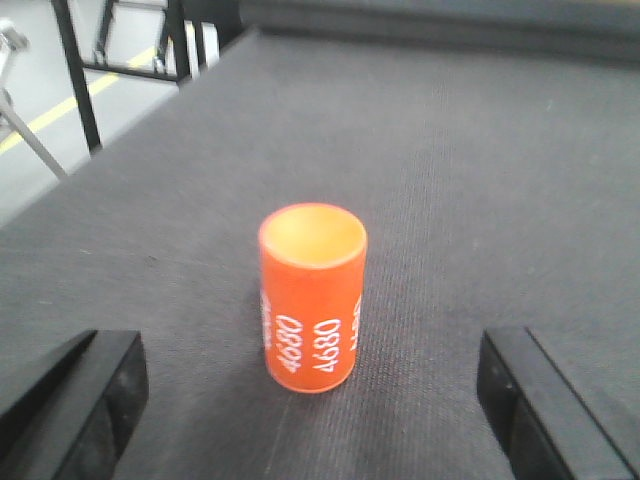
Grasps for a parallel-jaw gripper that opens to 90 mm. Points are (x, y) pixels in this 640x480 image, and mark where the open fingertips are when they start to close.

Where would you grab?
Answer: [[235, 278], [381, 279]]

